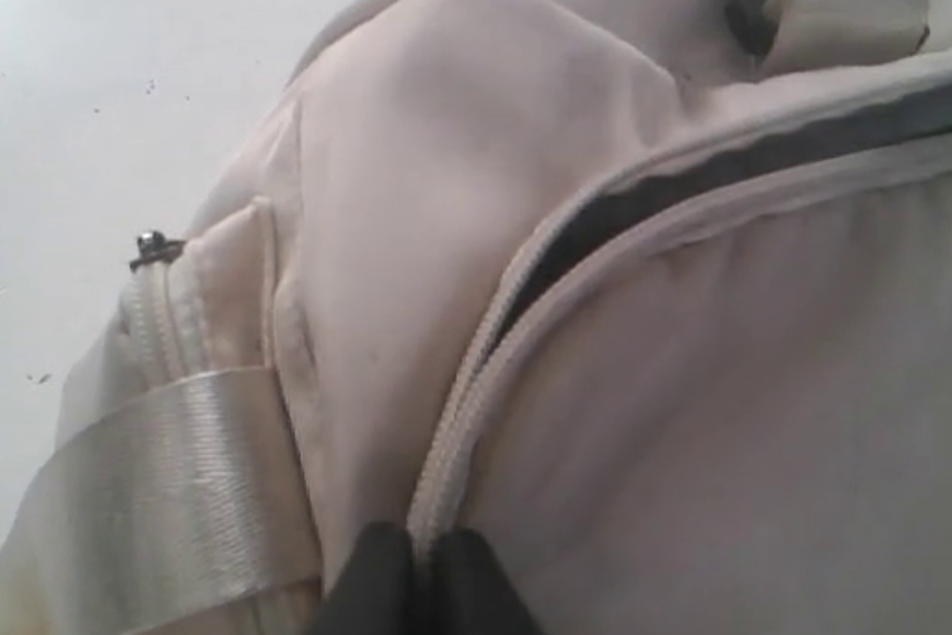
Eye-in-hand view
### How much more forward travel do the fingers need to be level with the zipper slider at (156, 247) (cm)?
Only counting the approach direction, the zipper slider at (156, 247) is forward of the fingertip plane by 5.9 centimetres.

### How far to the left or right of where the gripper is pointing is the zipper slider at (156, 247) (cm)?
Seen from the wrist camera, the zipper slider at (156, 247) is offset from the fingertips by 4.7 centimetres left.

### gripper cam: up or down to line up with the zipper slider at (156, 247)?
In the wrist camera image, pointing straight at the zipper slider at (156, 247) requires the gripper to move up.

